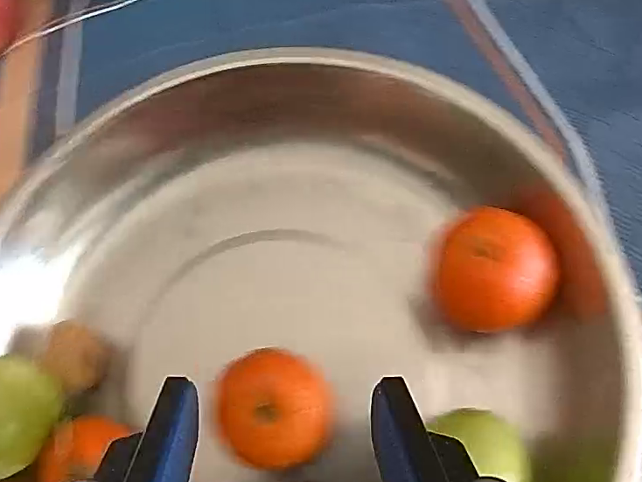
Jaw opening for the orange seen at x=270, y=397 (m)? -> 0.033 m
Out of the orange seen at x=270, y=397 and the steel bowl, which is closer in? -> the orange
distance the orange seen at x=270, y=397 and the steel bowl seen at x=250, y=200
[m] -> 0.082 m
